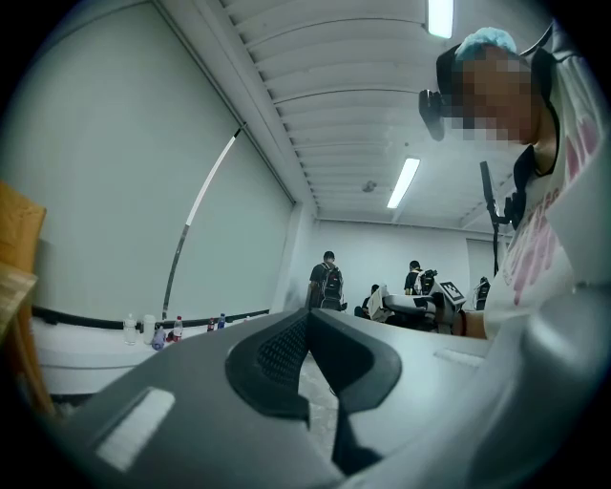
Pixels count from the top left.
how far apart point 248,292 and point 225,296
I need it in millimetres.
397 millimetres
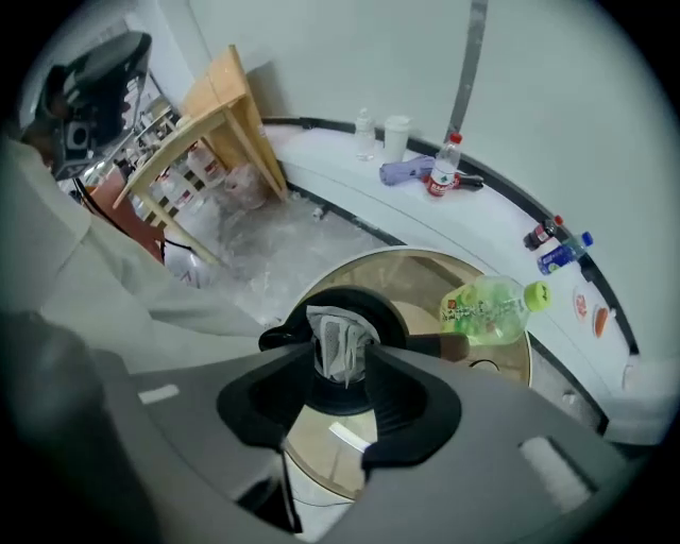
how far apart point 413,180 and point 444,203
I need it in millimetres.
138 millimetres
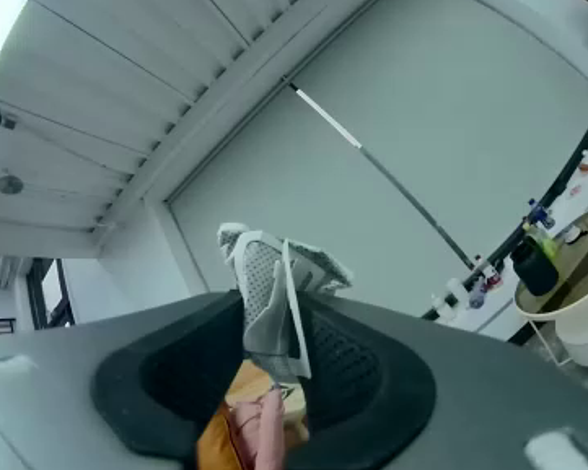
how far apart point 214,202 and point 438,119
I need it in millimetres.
1961 millimetres
